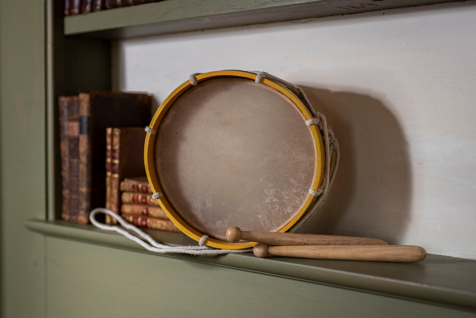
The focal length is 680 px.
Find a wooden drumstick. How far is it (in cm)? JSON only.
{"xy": [345, 252], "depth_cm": 75.0}
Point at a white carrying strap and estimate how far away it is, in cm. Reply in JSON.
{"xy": [154, 243], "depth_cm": 83.8}
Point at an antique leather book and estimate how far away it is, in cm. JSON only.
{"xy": [95, 139], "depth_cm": 94.1}
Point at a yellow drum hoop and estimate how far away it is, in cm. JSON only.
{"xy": [154, 172], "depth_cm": 85.6}
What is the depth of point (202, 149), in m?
0.838
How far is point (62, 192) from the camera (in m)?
0.975
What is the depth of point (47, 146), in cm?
97.6
